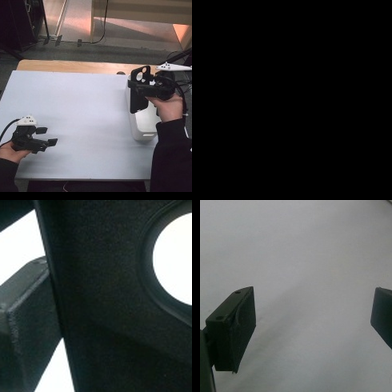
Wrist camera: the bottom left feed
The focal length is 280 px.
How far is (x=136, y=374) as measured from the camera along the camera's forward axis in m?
0.09

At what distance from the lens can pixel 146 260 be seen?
0.08m

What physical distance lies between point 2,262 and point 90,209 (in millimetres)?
502

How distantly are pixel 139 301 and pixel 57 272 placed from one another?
0.03 m

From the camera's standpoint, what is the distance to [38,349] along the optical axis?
0.289 feet

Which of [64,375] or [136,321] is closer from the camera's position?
[136,321]

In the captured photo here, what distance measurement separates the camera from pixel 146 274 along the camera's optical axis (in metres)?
0.08

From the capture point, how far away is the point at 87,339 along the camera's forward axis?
93mm

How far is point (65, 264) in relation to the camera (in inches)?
3.39

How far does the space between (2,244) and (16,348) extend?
54.9 cm

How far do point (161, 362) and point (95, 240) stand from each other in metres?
0.04

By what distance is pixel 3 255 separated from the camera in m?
0.57

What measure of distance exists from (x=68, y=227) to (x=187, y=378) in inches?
2.36

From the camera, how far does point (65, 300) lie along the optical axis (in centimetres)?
9.1

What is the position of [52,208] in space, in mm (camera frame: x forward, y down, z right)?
(80, -24, -11)

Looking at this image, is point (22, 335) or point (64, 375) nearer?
point (22, 335)

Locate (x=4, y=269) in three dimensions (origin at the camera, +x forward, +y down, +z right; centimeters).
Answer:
(53.6, -4.8, -15.4)

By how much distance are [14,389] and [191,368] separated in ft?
0.17

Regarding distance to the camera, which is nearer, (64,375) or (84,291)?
(84,291)

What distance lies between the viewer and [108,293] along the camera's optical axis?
0.09 meters

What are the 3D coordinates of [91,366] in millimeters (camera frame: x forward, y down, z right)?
(96, 23, -1)
